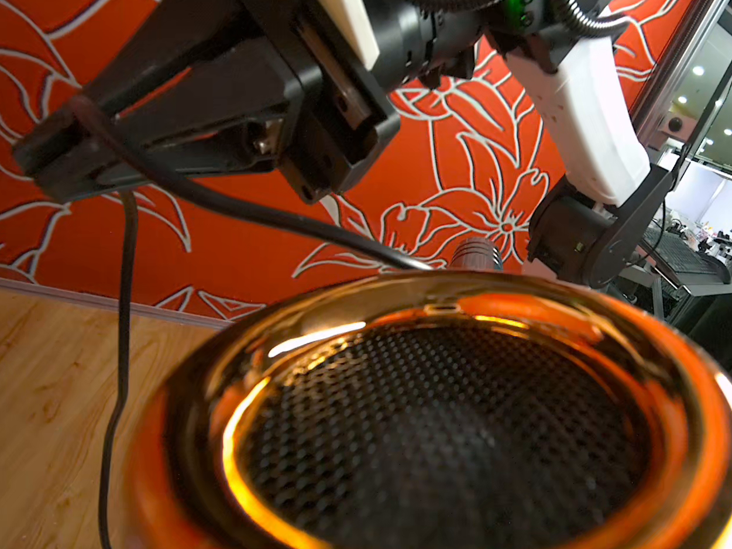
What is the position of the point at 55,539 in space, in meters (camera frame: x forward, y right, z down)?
(0.410, -0.255, 0.209)

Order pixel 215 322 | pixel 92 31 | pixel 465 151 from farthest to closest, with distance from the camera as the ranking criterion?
pixel 215 322
pixel 465 151
pixel 92 31

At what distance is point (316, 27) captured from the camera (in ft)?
0.456

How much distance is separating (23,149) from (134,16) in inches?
20.52

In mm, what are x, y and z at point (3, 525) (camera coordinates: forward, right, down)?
(411, -293, 194)

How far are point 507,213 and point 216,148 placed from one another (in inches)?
25.64

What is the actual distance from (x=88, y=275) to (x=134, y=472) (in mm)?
731

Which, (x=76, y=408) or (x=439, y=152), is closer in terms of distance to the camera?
(x=76, y=408)

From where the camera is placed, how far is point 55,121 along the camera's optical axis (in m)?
0.135

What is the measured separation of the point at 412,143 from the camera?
64.0cm

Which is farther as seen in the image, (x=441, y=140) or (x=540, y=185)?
(x=540, y=185)

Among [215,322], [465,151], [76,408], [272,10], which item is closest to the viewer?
[272,10]

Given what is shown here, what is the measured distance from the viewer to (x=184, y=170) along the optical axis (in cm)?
15.7

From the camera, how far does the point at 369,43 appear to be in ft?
0.467

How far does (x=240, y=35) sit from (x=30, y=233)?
0.678 meters

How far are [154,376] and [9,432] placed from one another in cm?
13.0

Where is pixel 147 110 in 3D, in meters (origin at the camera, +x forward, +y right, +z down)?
(0.135, -0.065, -0.048)

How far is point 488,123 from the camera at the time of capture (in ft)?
2.074

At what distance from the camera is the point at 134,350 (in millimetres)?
595

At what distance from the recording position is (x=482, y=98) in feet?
2.006

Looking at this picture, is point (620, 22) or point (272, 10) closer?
point (272, 10)

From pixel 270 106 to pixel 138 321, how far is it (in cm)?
58.4

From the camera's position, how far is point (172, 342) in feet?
2.057
